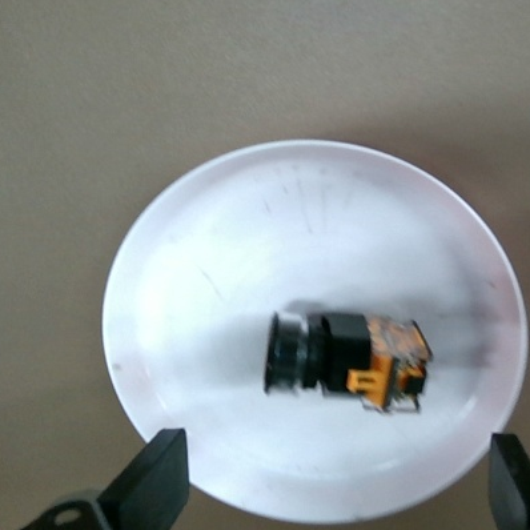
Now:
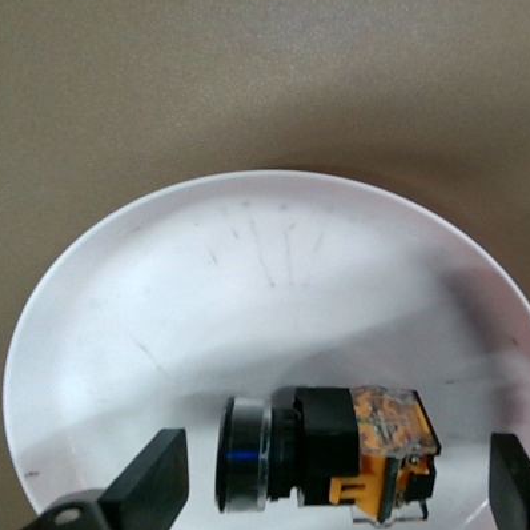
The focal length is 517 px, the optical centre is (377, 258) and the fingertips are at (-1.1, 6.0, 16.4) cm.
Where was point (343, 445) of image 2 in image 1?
[359, 348]
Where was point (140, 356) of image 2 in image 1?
[204, 282]
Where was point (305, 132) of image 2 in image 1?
[343, 114]
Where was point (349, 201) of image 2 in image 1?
[374, 168]
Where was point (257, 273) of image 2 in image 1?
[300, 222]
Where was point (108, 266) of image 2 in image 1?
[185, 211]
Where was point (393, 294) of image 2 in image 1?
[403, 245]
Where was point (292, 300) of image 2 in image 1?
[324, 244]
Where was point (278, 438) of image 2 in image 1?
[312, 343]
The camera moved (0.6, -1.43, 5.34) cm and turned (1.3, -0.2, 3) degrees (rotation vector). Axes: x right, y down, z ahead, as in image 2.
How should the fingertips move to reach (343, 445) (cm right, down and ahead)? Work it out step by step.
Same point in image 1: (359, 348)
Lens distortion: small
With the camera's turn undone = (359, 348) rotated by (-1.3, 0.2, -3) degrees = (366, 361)
Parallax in y = 361 - 445 = -84 px
Pixels from centre = 361 - 258 = 103 px
Depth = (focal length * move down - pixels from centre * move ahead) / parallax = (517 * (-1.43) - 103 * 5.34) / (-84) = (-739.31 - 550.02) / (-84) = -1289.33 / (-84) = 15.3 cm
Right of the camera = (x - centre x) * depth / focal length = (343 - 377) * 15.3 / 517 = -1.0 cm
Down from the camera = (y - centre y) * depth / focal length = (445 - 258) * 15.3 / 517 = 5.5 cm
From the fingertips = (right, down, depth) - fingertips = (-1.0, 5.5, 15.3) - (-1.1, 6.0, 16.4) = (0.1, -0.5, -1.1) cm
Would closing now pinch that exact spot? yes
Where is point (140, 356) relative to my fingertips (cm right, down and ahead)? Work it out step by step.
Same point in image 1: (204, 282)
Lens distortion: small
With the camera's turn undone = (204, 282) rotated by (-1.3, 0.2, -3) degrees = (208, 303)
Parallax in x = 208 - 140 = 68 px
Pixels from centre = 208 - 377 = -169 px
Depth = (focal length * move right - pixels from centre * move ahead) / parallax = (517 * 0.6 - (-169) * 5.34) / 68 = (310.2 - (-902.46)) / 68 = 1212.66 / 68 = 17.8 cm
Right of the camera = (x - centre x) * depth / focal length = (140 - 377) * 17.8 / 517 = -8.2 cm
Down from the camera = (y - centre y) * depth / focal length = (356 - 258) * 17.8 / 517 = 3.4 cm
From the fingertips = (right, down, depth) - fingertips = (-8.2, 3.4, 17.8) - (-1.1, 6.0, 16.4) = (-7.1, -2.6, 1.4) cm
Would closing now pinch that exact spot? no
